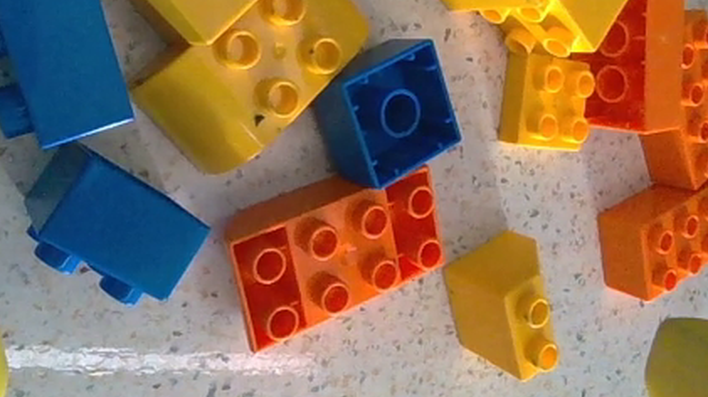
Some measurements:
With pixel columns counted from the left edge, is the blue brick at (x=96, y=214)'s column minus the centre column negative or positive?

negative

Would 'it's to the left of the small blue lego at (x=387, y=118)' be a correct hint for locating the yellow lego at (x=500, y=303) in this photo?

no

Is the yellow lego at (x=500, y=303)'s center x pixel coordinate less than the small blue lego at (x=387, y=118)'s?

no

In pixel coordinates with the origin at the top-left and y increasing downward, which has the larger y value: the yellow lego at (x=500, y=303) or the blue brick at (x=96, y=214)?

the yellow lego

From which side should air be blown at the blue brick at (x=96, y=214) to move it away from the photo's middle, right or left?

right

